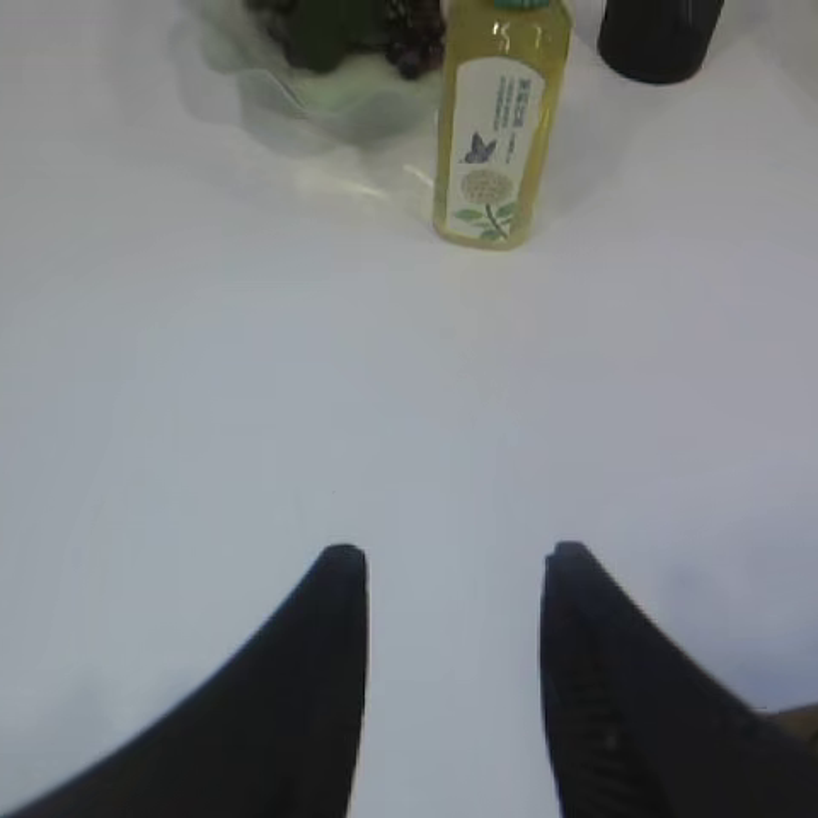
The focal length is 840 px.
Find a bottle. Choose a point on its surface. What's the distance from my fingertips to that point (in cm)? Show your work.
Where the fingertips would meet: pixel (455, 602), depth ≈ 12.0 cm
Bottle: pixel (505, 58), depth ≈ 40.2 cm
Forward = object depth - fingertip depth = 40.2 - 12.0 = 28.2 cm
Right of the fingertips ≈ 2.9 cm
Down from the fingertips ≈ -18.6 cm
Total distance = sqrt(forward^2 + right^2 + down^2) = sqrt(28.2^2 + 2.9^2 + (-18.6)^2) = 33.9 cm
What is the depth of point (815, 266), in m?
0.52
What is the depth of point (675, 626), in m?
0.38
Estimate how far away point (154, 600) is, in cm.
37.2
